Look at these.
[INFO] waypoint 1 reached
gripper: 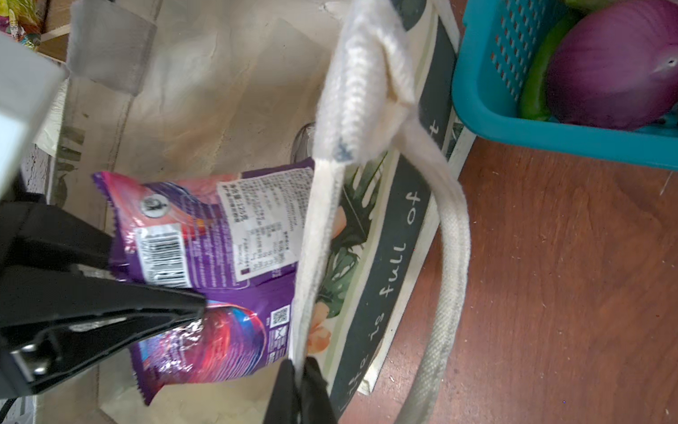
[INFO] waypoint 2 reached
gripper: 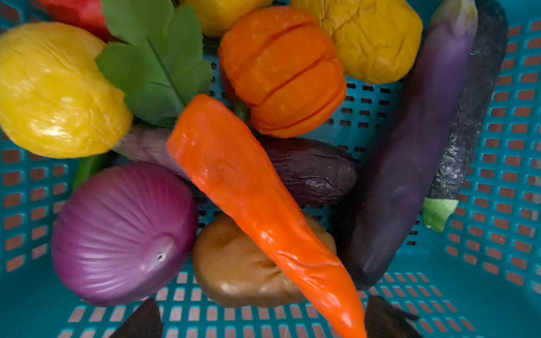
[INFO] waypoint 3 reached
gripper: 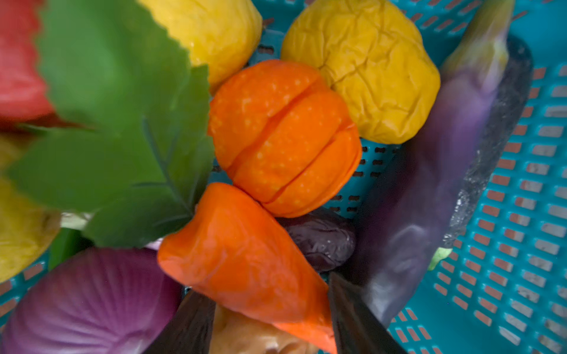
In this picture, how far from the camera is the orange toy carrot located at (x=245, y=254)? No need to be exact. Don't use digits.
Sixty-seven millimetres.
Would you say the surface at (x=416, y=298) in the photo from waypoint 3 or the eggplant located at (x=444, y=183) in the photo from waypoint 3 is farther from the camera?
The surface at (x=416, y=298) in the photo from waypoint 3.
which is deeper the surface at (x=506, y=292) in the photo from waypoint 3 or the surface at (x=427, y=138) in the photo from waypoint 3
The surface at (x=506, y=292) in the photo from waypoint 3.
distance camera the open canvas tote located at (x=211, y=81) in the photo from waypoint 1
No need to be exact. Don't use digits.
One hundred eighty-eight millimetres.
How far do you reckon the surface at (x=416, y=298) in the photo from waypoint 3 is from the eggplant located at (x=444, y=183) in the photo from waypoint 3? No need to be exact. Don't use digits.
One hundred eighteen millimetres.
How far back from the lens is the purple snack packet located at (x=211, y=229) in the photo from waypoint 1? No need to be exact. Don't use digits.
One hundred thirty millimetres.
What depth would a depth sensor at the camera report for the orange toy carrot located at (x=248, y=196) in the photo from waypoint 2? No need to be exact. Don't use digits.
One hundred thirteen millimetres.
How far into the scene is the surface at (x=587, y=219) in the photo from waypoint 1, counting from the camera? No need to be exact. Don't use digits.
Two hundred fifty-eight millimetres.
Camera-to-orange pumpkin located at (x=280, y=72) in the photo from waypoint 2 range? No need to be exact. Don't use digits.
One hundred twenty-nine millimetres.
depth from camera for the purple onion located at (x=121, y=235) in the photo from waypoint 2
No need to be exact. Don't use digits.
One hundred twenty-six millimetres.
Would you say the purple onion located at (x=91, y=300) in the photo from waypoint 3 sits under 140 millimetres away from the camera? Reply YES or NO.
YES.
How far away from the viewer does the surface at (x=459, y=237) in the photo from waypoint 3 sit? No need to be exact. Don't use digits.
One hundred fifty-four millimetres.
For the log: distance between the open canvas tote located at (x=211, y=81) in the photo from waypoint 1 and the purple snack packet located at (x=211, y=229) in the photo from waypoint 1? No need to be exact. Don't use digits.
One hundred nine millimetres.
